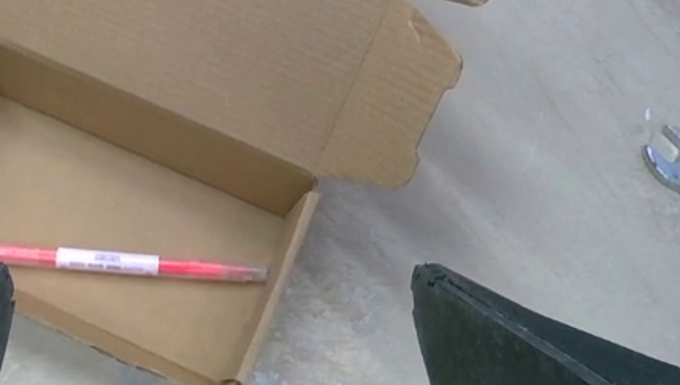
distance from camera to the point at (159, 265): 32.5 cm
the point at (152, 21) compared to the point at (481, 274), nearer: The point at (152, 21)
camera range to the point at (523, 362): 10.3 cm
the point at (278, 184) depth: 33.0 cm
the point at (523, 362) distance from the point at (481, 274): 27.6 cm
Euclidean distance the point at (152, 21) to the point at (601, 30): 28.5 cm
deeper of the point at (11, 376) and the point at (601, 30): The point at (601, 30)
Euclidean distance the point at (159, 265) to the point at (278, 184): 6.9 cm
